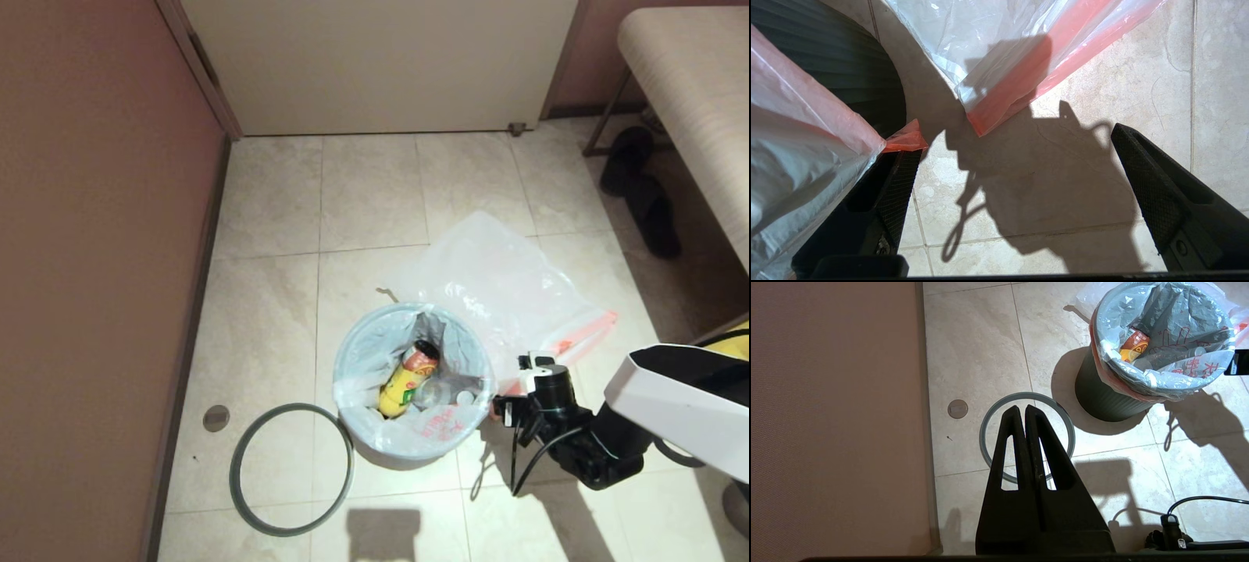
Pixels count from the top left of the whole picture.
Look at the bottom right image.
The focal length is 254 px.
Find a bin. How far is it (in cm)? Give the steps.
Pixel: (1096, 394)
Endpoints: (1078, 371), (1130, 417)
Size in the image = √((1130 − 1078)² + (417 − 371)²) = 69 px
Actual size ≈ 17.8 cm
Distance = focal length × actual size / size in the image = 254 × 17.8 / 69 = 65.5 cm
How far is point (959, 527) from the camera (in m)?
0.636
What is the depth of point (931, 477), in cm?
63.4
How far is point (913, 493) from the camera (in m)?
0.515
